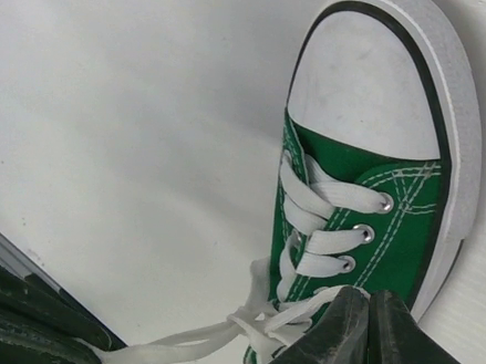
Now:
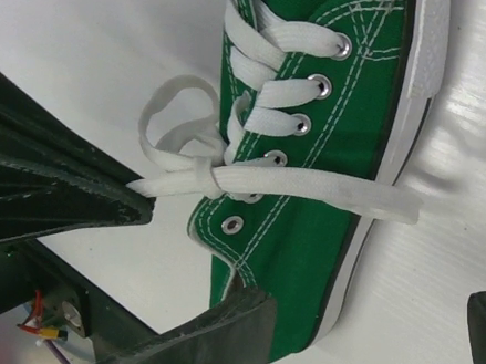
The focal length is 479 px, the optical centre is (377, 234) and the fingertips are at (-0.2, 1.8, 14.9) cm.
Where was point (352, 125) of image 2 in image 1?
[393, 262]
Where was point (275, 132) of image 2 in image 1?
[324, 273]
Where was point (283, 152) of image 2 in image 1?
[331, 287]
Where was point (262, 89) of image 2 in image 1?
[312, 236]
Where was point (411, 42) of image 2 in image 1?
[447, 199]
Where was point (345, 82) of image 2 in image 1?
[387, 230]
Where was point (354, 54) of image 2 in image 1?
[396, 209]
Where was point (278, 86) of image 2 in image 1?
[326, 236]
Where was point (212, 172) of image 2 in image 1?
[260, 327]
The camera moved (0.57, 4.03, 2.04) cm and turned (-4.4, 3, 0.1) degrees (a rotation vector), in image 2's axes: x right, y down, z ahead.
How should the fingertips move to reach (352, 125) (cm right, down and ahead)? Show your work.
Same point in image 1: (393, 262)
Lens distortion: small
Without the rotation = (393, 262) rotated by (4.4, -3, -0.1) degrees = (368, 225)
Parallax in y = 225 − 125 = 100 px
Pixels from centre = 225 − 234 = -9 px
Depth = (focal length × move down − pixels from centre × move ahead) / parallax = (479 × 4.03 − (-9) × 2.04) / 100 = (1930.37 − (-18.36)) / 100 = 1948.73 / 100 = 19.5 cm
Right of the camera = (x − centre x) × depth / focal length = (352 − 377) × 19.5 / 479 = -1.0 cm
Down from the camera = (y − centre y) × depth / focal length = (125 − 234) × 19.5 / 479 = -4.4 cm
Offset = (right, down, depth) − fingertips = (-1.0, -4.4, 19.5) − (-0.2, 1.8, 14.9) = (-0.8, -6.2, 4.6) cm
Between the fingers? no
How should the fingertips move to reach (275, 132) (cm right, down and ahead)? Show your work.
Same point in image 1: (324, 273)
Lens distortion: small
Without the rotation = (324, 273) rotated by (4.4, -3, -0.1) degrees = (299, 236)
Parallax in y = 236 − 132 = 104 px
Pixels from centre = 236 − 234 = 2 px
Depth = (focal length × move down − pixels from centre × move ahead) / parallax = (479 × 4.03 − 2 × 2.04) / 104 = (1930.37 − 4.08) / 104 = 1926.29 / 104 = 18.5 cm
Right of the camera = (x − centre x) × depth / focal length = (275 − 377) × 18.5 / 479 = -3.9 cm
Down from the camera = (y − centre y) × depth / focal length = (132 − 234) × 18.5 / 479 = -3.9 cm
Offset = (right, down, depth) − fingertips = (-3.9, -3.9, 18.5) − (-0.2, 1.8, 14.9) = (-3.7, -5.7, 3.6) cm
Between the fingers? no
